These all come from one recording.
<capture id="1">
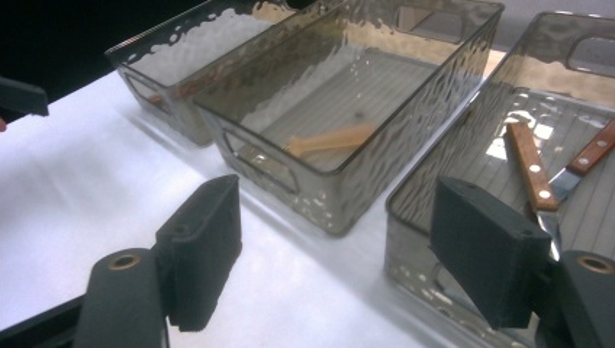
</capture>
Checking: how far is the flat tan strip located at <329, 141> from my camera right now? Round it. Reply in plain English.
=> In camera coordinates, the flat tan strip located at <329, 141> has a depth of 12 inches.
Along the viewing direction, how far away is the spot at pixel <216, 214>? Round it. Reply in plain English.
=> The spot at pixel <216, 214> sits 3 inches from the camera.
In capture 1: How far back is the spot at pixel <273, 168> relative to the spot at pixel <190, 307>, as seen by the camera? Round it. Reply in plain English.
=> The additional distance from the camera to the spot at pixel <273, 168>, beyond the spot at pixel <190, 307>, is 9 inches.
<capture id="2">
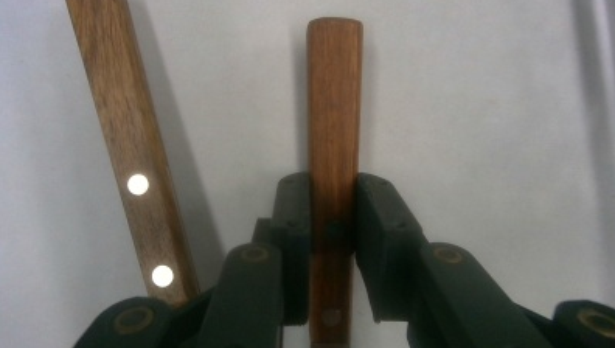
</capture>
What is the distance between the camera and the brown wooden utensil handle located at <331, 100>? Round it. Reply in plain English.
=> From the look of it, the brown wooden utensil handle located at <331, 100> is 3 inches from the camera.
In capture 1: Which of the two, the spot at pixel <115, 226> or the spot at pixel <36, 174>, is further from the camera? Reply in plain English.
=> Comparing the spot at pixel <36, 174> and the spot at pixel <115, 226>, the more distant object is the spot at pixel <36, 174>.
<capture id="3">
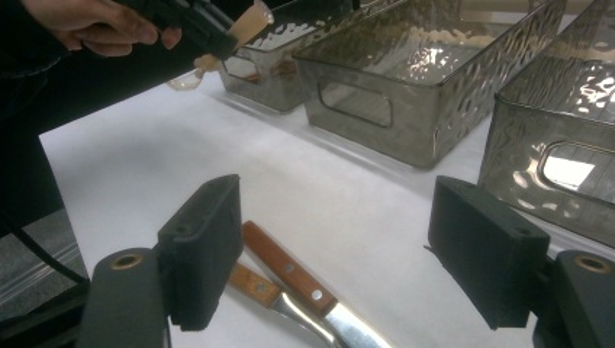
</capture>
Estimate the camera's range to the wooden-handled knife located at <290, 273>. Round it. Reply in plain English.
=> From where the picture was taken, the wooden-handled knife located at <290, 273> is about 8 inches away.
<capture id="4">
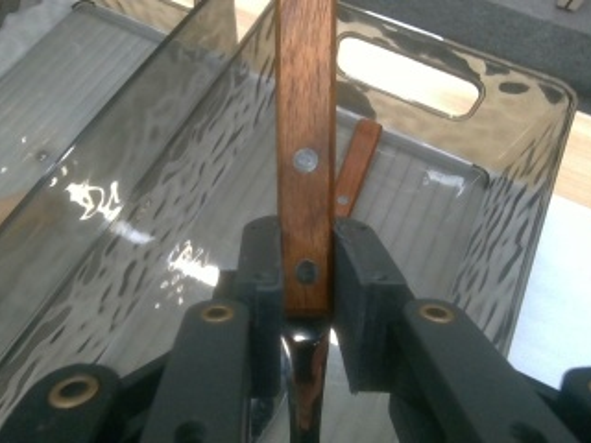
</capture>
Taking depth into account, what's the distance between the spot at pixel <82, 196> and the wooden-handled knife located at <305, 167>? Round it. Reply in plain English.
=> Measured in 3D, the distance from the spot at pixel <82, 196> to the wooden-handled knife located at <305, 167> is 6 inches.
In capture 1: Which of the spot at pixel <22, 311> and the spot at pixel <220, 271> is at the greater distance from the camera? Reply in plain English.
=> Ranking the spot at pixel <22, 311> and the spot at pixel <220, 271> by depth, the farther comes out as the spot at pixel <22, 311>.
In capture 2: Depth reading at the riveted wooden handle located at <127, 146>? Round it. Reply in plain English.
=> The camera is separated from the riveted wooden handle located at <127, 146> by 4 inches.
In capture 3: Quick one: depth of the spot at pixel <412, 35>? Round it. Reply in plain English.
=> In camera coordinates, the spot at pixel <412, 35> has a depth of 17 inches.
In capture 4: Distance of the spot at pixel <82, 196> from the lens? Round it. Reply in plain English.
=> In camera coordinates, the spot at pixel <82, 196> has a depth of 7 inches.
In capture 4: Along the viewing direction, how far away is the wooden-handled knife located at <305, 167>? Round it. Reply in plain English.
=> Looking through the camera, the wooden-handled knife located at <305, 167> is about 3 inches away.
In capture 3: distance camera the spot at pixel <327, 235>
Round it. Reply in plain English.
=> The range from the camera to the spot at pixel <327, 235> is 9 inches.
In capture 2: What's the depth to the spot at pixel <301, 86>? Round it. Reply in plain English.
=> The spot at pixel <301, 86> lies at roughly 4 inches from the camera.
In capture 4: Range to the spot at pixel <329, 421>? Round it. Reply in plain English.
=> From where the picture was taken, the spot at pixel <329, 421> is about 8 inches away.
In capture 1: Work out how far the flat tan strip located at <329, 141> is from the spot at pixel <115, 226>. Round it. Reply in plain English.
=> The distance separating the flat tan strip located at <329, 141> and the spot at pixel <115, 226> is roughly 8 inches.
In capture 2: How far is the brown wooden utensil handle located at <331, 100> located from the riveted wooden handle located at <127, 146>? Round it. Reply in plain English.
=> The direct distance between the brown wooden utensil handle located at <331, 100> and the riveted wooden handle located at <127, 146> works out to 2 inches.
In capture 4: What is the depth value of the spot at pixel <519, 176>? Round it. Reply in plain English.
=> Relative to the camera, the spot at pixel <519, 176> sits at a depth of 8 inches.
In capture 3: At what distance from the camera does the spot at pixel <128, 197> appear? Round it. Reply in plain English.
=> Relative to the camera, the spot at pixel <128, 197> sits at a depth of 12 inches.
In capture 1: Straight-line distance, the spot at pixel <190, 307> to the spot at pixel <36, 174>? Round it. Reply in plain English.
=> Between the spot at pixel <190, 307> and the spot at pixel <36, 174>, the distance is 16 inches.
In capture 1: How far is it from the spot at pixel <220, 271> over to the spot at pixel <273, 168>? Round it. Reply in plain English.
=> Between the spot at pixel <220, 271> and the spot at pixel <273, 168>, the distance is 9 inches.
